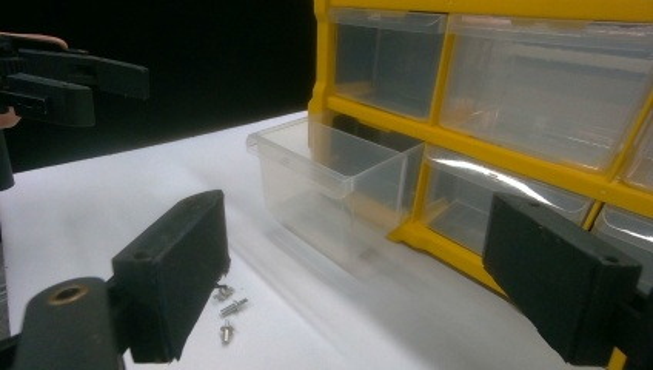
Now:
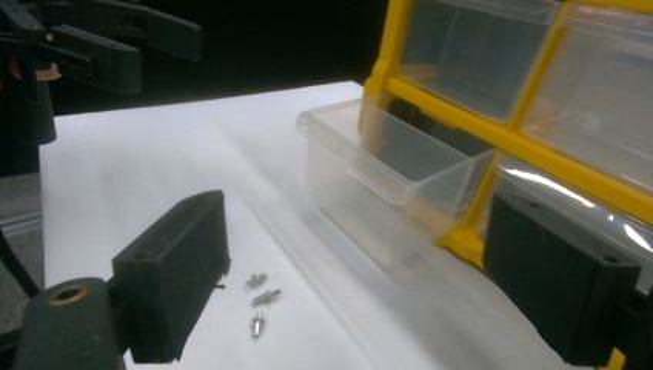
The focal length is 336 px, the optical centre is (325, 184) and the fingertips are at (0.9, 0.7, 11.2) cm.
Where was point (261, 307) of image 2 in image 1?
[229, 317]
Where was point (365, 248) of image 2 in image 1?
[325, 252]
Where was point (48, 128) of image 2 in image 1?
[6, 173]
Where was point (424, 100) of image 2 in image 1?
[361, 112]
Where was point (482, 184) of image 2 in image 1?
[420, 177]
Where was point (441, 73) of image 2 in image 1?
[375, 88]
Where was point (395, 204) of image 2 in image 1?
[336, 199]
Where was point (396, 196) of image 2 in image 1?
[336, 191]
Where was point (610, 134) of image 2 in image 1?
[522, 121]
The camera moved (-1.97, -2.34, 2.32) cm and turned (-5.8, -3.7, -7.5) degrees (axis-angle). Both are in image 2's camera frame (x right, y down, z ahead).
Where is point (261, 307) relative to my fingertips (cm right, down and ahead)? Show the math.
Same point in image 1: (229, 317)
Lens distortion: small
With the camera's turn undone = (229, 317) rotated by (5.8, 3.7, 7.5) degrees = (241, 266)
Shift in y = 266 − 307 = -41 px
Pixels from centre = 266 − 184 = 82 px
Depth = (focal length × move down − pixels from centre × move ahead) ÷ shift = (336 × (-2.34) − 82 × 2.32) ÷ (-41) = (-786.24 − 190.24) ÷ (-41) = -976.48 ÷ (-41) = 23.8 cm
Right of the camera = (x − centre x) × depth ÷ focal length = (261 − 325) × 23.8 ÷ 336 = -4.5 cm
Down from the camera = (y − centre y) × depth ÷ focal length = (307 − 184) × 23.8 ÷ 336 = 8.7 cm
Offset = (right, down, depth) − fingertips = (-4.5, 8.7, 23.8) − (0.9, 0.7, 11.2) = (-5.4, 8.0, 12.6) cm
Would the fingertips close on that exact spot? no
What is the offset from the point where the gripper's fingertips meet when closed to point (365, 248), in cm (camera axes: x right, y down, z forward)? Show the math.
Same point in image 1: (325, 252)
Lens distortion: small
With the camera's turn undone = (325, 252) rotated by (5.8, 3.7, 7.5) degrees = (340, 218)
Shift in y = 218 − 248 = -30 px
Pixels from centre = 218 − 184 = 34 px
Depth = (focal length × move down − pixels from centre × move ahead) ÷ shift = (336 × (-2.34) − 34 × 2.32) ÷ (-30) = (-786.24 − 78.88) ÷ (-30) = -865.12 ÷ (-30) = 28.8 cm
Right of the camera = (x − centre x) × depth ÷ focal length = (365 − 325) × 28.8 ÷ 336 = 3.4 cm
Down from the camera = (y − centre y) × depth ÷ focal length = (248 − 184) × 28.8 ÷ 336 = 5.5 cm
Offset = (right, down, depth) − fingertips = (3.4, 5.5, 28.8) − (0.9, 0.7, 11.2) = (2.5, 4.8, 17.6) cm
Would the fingertips close on that exact spot? no
